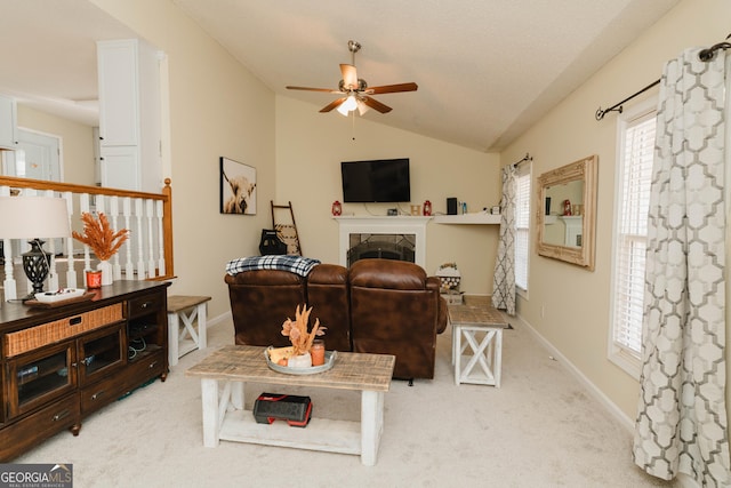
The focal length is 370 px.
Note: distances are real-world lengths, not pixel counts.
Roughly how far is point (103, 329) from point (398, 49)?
3.19 metres

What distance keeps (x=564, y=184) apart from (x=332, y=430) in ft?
9.25

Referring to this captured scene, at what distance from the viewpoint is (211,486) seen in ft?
5.83

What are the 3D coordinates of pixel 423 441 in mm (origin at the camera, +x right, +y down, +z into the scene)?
(333, 1141, 2156)

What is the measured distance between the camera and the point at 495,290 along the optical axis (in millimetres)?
5410

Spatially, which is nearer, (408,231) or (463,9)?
(463,9)

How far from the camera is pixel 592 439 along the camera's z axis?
219 centimetres

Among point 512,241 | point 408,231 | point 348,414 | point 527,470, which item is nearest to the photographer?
point 527,470

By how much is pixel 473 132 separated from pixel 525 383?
3.38 meters

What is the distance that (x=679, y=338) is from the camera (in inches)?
64.9

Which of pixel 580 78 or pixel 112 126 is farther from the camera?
pixel 112 126

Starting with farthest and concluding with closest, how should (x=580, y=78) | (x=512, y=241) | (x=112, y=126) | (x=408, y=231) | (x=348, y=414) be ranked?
(x=408, y=231) → (x=512, y=241) → (x=112, y=126) → (x=580, y=78) → (x=348, y=414)

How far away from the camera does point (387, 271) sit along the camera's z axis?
2.58 metres

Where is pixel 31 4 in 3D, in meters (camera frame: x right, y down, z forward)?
(-2.68, -1.92, 2.99)

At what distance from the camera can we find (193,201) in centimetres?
422

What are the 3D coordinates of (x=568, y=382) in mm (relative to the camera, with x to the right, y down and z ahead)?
(1629, 1111, 3000)

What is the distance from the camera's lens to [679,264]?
1641mm

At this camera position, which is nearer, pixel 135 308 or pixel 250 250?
pixel 135 308

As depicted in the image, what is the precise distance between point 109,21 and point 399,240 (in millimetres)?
4656

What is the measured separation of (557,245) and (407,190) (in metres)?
3.03

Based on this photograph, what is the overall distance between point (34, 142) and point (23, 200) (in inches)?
205

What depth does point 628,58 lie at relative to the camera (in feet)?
7.93

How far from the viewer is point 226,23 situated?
4.04 m
